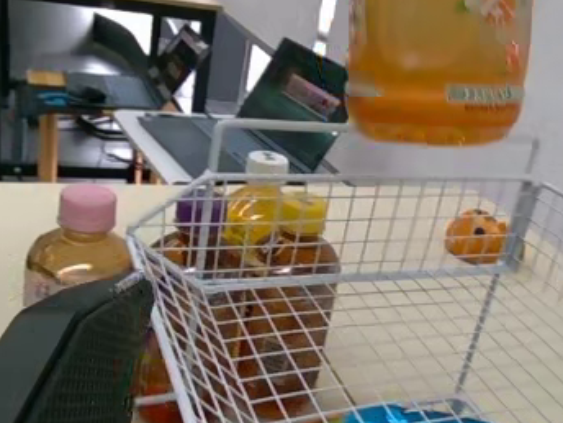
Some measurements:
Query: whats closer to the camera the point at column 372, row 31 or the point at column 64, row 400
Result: The point at column 64, row 400.
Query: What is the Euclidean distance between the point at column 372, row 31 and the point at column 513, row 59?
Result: ~0.047 meters.
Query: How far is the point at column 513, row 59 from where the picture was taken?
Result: ~0.205 meters.
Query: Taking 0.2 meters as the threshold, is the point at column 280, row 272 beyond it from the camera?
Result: Yes.
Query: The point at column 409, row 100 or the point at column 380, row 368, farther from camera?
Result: The point at column 380, row 368.
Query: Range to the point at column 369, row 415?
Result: ~0.294 meters.
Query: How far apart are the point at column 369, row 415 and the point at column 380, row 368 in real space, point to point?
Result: ~0.197 meters.
